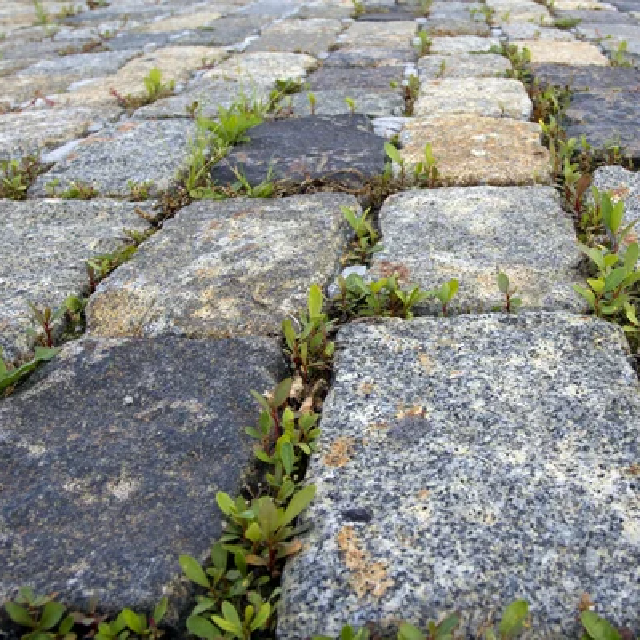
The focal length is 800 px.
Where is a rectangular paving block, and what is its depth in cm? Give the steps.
Position in the image: (224, 268)
Opposite edges: (90, 319), (356, 210)
Span in pixels = √((356 − 90)² + (319 − 210)²) = 287 px
Actual span ≈ 18.0 cm
Distance = focal length × actual span ÷ span in pixels = 800 × 18.0 ÷ 287 = 50.2 cm
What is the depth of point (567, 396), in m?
0.42
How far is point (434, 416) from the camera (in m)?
0.41
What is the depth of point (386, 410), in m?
0.41
